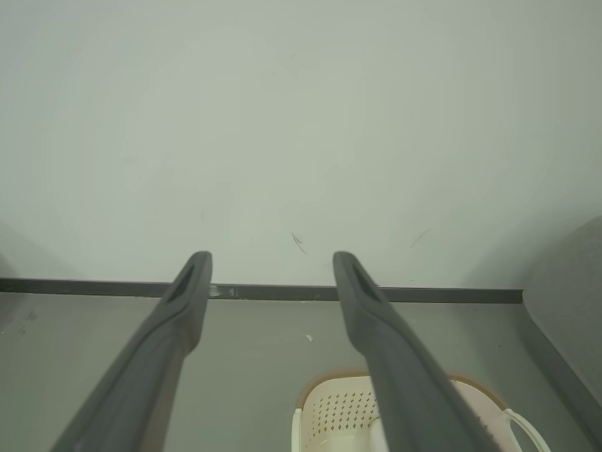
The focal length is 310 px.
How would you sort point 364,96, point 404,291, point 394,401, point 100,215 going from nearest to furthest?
point 394,401
point 364,96
point 100,215
point 404,291

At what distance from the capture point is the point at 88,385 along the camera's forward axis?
1.721 ft

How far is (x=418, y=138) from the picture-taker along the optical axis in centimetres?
54.8

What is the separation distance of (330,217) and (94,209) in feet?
1.62

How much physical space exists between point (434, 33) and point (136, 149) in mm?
531

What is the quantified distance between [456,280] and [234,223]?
528mm

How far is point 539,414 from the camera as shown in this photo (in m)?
0.56

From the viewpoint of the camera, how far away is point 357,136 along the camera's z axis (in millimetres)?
544

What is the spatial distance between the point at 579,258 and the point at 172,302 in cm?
65.7

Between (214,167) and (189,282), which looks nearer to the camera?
(189,282)

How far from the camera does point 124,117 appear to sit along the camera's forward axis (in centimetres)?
51.0

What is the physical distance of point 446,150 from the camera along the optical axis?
561 millimetres

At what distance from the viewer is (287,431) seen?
20.00 inches

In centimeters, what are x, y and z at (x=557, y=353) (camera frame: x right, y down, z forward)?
(44.4, 22.1, 54.8)

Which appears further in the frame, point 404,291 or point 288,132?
point 404,291

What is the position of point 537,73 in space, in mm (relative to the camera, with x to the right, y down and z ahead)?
(375, -243, 490)

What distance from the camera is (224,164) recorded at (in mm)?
566

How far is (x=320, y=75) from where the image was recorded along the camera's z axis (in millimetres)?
487

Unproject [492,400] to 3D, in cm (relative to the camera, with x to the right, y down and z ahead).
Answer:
(25.7, 23.5, 42.4)

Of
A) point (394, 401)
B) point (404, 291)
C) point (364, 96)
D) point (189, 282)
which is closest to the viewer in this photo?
point (394, 401)

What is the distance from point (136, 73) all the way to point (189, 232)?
0.32 m

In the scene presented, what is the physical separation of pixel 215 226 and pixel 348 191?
0.28 metres
